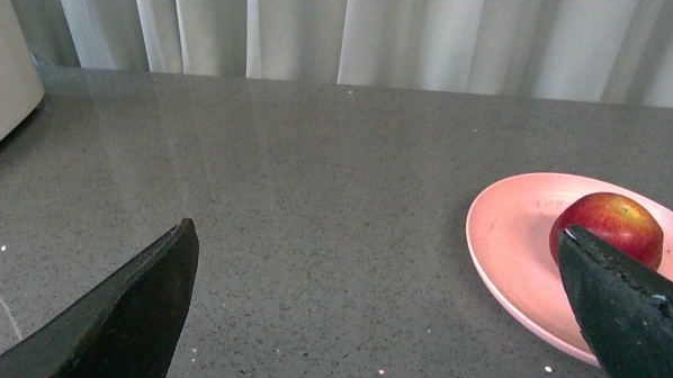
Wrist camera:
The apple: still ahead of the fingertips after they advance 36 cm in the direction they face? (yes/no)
No.
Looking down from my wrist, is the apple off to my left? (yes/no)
No.
